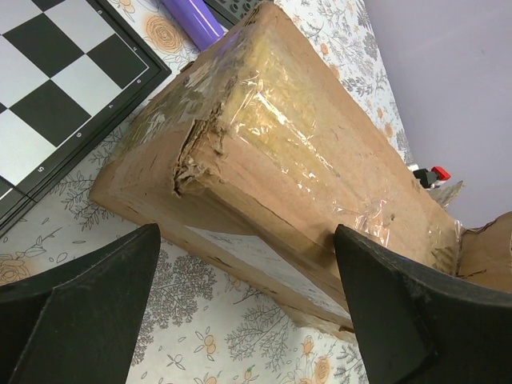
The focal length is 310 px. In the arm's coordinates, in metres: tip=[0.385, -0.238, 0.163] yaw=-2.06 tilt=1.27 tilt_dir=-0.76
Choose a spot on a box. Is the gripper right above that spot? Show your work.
Box: pixel (253, 155)
Where the gripper would land: (243, 233)
Gap right in the image ≈ -0.024 m, after correcting for the viewing angle (in raw pixels, the point is right of the landing spot)
Gap up in the image ≈ 0.022 m
Image right, in the arm's axes = (cos(yaw), sin(yaw)) = (cos(-2.06), sin(-2.06)) = (-0.470, -0.883)
Image up, in the arm's axes = (-sin(yaw), cos(yaw)) = (0.883, -0.470)
Move = gap right × image right + gap up × image up = -0.024 × (-0.470, -0.883) + 0.022 × (0.883, -0.470) = (0.031, 0.011) m
Goal = tip + move = (0.385, -0.238) + (0.031, 0.011) = (0.416, -0.227) m
Distance to move = √(0.031² + 0.011²) = 0.033 m
Lined up (within 0.02 m)? 0.033 ≥ 0.02, so no
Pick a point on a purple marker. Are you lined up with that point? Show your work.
Purple marker: pixel (193, 14)
Where the gripper would land: (243, 233)
Gap right in the image ≈ 0.018 m, after correcting for the viewing angle (in raw pixels, the point is left of the landing spot)
Gap up in the image ≈ 0.230 m
Image right, in the arm's axes = (cos(yaw), sin(yaw)) = (cos(-2.06), sin(-2.06)) = (-0.470, -0.883)
Image up, in the arm's axes = (-sin(yaw), cos(yaw)) = (0.883, -0.470)
Move = gap right × image right + gap up × image up = 0.018 × (-0.470, -0.883) + 0.230 × (0.883, -0.470) = (0.195, -0.124) m
Goal = tip + move = (0.385, -0.238) + (0.195, -0.124) = (0.580, -0.362) m
Distance to move = √(0.195² + (-0.124)²) = 0.231 m
Lined up (within 0.02 m)? 0.231 ≥ 0.02, so no
